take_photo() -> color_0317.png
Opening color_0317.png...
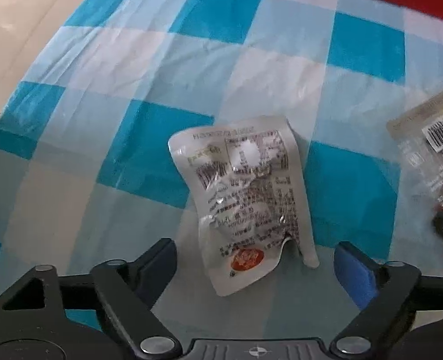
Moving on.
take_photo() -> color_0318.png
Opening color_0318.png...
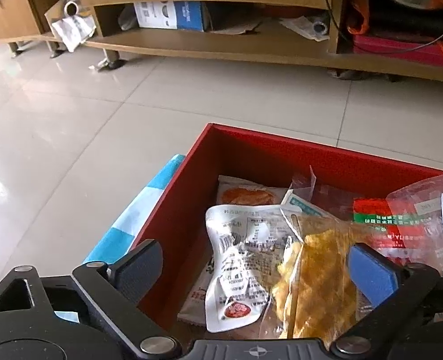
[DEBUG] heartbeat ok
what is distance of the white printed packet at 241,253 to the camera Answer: 19.9 centimeters
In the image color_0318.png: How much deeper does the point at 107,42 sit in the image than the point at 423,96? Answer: 17.8 centimeters
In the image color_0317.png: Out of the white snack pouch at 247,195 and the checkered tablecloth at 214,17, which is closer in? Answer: the white snack pouch
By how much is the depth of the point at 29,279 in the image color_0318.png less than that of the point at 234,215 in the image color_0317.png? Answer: 8.0 centimeters
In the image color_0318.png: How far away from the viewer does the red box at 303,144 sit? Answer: 25.4 centimeters
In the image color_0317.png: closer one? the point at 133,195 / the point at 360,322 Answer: the point at 360,322
